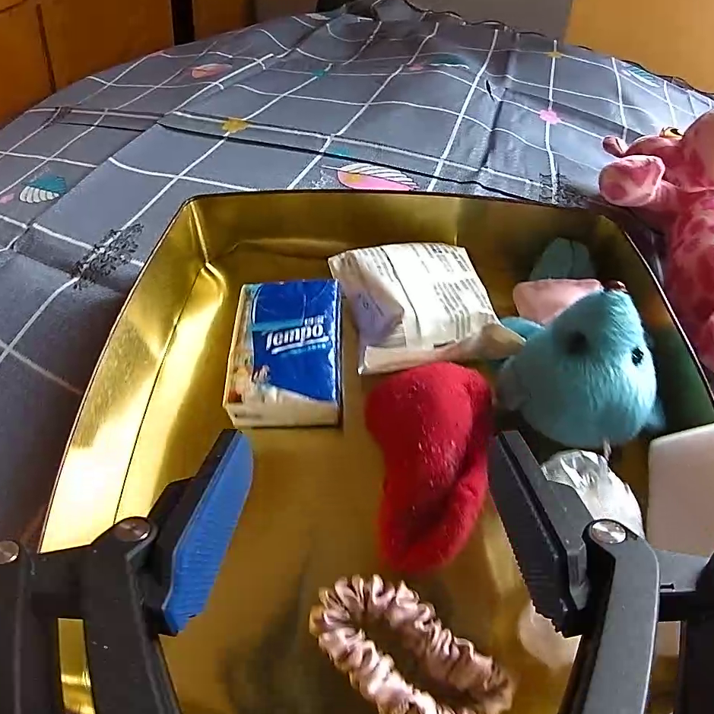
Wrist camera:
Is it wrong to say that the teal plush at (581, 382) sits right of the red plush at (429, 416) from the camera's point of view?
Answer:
no
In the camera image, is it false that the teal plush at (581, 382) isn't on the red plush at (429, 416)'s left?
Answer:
no
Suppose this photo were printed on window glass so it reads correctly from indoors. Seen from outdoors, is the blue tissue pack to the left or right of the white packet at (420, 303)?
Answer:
right
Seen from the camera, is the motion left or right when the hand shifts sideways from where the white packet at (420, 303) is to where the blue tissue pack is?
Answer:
left
